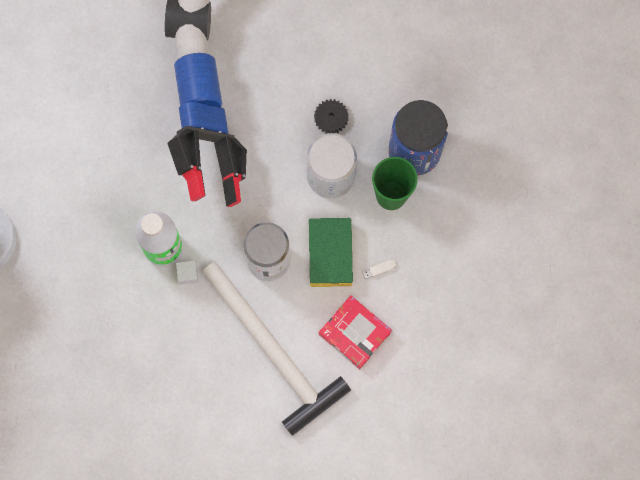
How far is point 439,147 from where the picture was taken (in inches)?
87.96

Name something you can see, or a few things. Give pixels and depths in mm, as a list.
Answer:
- cup [394,182]: 2350 mm
- hammer [278,356]: 2273 mm

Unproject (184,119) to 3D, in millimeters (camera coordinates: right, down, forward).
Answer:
(-198, -176, 2252)

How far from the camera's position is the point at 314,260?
229.2cm

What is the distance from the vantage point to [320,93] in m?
2.382

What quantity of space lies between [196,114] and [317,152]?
0.185 meters

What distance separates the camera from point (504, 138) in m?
2.369

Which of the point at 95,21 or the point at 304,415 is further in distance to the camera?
the point at 95,21

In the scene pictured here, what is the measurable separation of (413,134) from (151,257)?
1.393 feet

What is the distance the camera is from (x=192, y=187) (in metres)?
2.221

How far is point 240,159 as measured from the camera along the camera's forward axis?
7.534ft

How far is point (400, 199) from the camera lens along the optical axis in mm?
2240

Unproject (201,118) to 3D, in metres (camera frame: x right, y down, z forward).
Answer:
(-0.174, -0.178, 2.256)

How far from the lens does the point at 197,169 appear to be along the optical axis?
2.218m

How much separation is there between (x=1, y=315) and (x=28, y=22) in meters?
0.463

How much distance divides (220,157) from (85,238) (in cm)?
24.4
